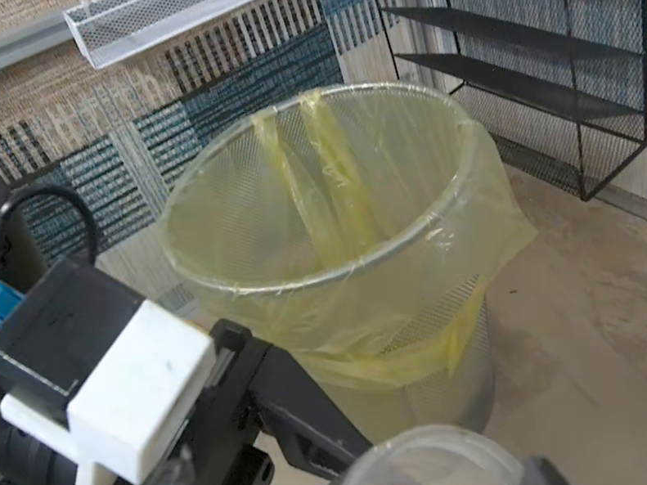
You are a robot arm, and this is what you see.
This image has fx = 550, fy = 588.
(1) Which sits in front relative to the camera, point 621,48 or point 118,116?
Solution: Point 621,48.
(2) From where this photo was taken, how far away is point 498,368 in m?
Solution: Close to 0.590 m.
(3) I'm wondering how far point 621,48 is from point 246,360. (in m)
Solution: Looks like 0.563 m.
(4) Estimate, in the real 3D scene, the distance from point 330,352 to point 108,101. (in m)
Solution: I'd say 0.513 m.
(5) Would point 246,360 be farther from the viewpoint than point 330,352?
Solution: nope
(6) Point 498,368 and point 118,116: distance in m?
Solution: Roughly 0.560 m.
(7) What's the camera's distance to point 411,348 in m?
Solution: Estimated at 0.402 m.
